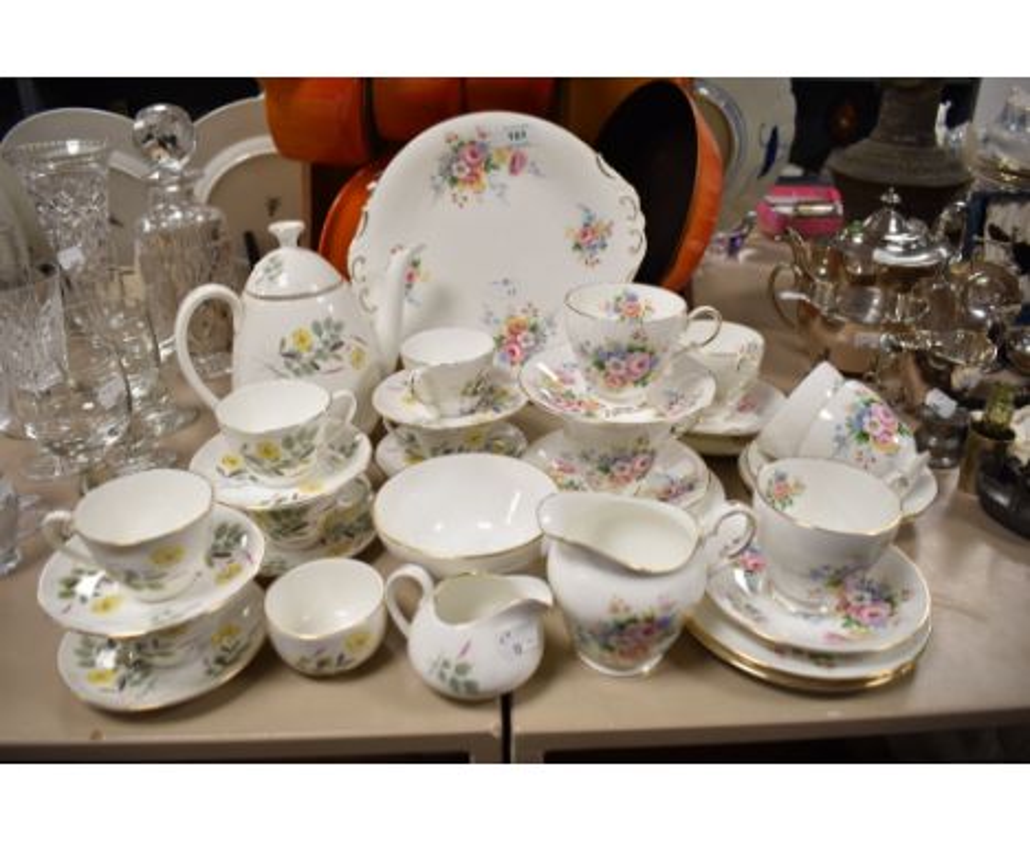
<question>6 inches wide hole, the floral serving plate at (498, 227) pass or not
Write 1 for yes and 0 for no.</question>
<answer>0</answer>
